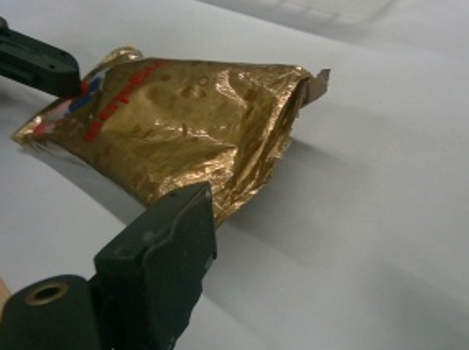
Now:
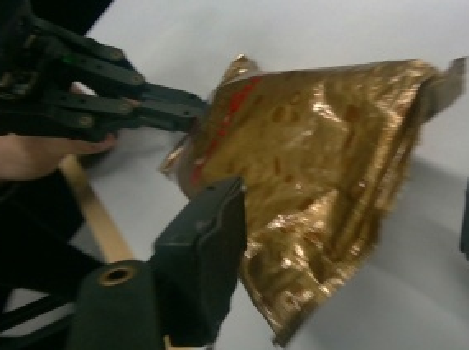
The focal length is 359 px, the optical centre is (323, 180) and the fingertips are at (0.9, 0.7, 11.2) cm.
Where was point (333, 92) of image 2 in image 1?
[236, 79]
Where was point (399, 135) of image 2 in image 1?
[284, 111]
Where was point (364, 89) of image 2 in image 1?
[261, 79]
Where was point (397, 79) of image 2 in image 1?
[285, 76]
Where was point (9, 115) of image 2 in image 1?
out of view
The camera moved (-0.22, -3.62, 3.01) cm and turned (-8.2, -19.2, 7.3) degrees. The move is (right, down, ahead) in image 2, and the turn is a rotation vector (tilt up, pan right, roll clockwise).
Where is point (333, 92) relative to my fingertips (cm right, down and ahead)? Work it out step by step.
Same point in image 1: (236, 79)
Lens distortion: small
With the camera's turn undone = (236, 79) rotated by (8.2, 19.2, -7.3) degrees = (341, 29)
Shift in y = 29 − 92 = -63 px
Pixels from centre = 29 − 180 = -151 px
Depth = (focal length × move down − pixels from centre × move ahead) / shift = (359 × (-3.62) − (-151) × 3.01) / (-63) = (-1299.58 − (-454.51)) / (-63) = -845.07 / (-63) = 13.4 cm
Right of the camera = (x − centre x) × depth / focal length = (333 − 323) × 13.4 / 359 = 0.4 cm
Down from the camera = (y − centre y) × depth / focal length = (92 − 180) × 13.4 / 359 = -3.3 cm
Offset = (right, down, depth) − fingertips = (0.4, -3.3, 13.4) − (0.9, 0.7, 11.2) = (-0.5, -4.0, 2.2) cm
Between the fingers? no
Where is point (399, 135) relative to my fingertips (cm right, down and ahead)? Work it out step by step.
Same point in image 1: (284, 111)
Lens distortion: small
With the camera's turn undone = (284, 111) rotated by (8.2, 19.2, -7.3) degrees = (394, 52)
Shift in y = 52 − 135 = -83 px
Pixels from centre = 52 − 180 = -128 px
Depth = (focal length × move down − pixels from centre × move ahead) / shift = (359 × (-3.62) − (-128) × 3.01) / (-83) = (-1299.58 − (-385.28)) / (-83) = -914.3 / (-83) = 11.0 cm
Right of the camera = (x − centre x) × depth / focal length = (399 − 323) × 11.0 / 359 = 2.3 cm
Down from the camera = (y − centre y) × depth / focal length = (135 − 180) × 11.0 / 359 = -1.4 cm
Offset = (right, down, depth) − fingertips = (2.3, -1.4, 11.0) − (0.9, 0.7, 11.2) = (1.4, -2.1, -0.2) cm
Between the fingers? no
